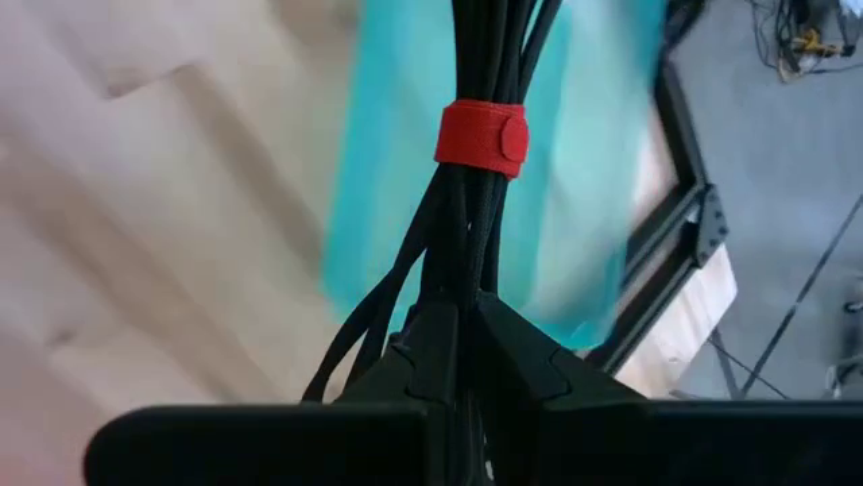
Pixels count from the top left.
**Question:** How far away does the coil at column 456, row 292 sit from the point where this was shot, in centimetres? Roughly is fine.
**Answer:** 10 cm

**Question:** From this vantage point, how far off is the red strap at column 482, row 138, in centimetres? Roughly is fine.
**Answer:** 10 cm

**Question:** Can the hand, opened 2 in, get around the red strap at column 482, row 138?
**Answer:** Yep

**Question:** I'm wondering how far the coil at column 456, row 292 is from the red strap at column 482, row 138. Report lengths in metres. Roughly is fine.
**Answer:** 0.04 m

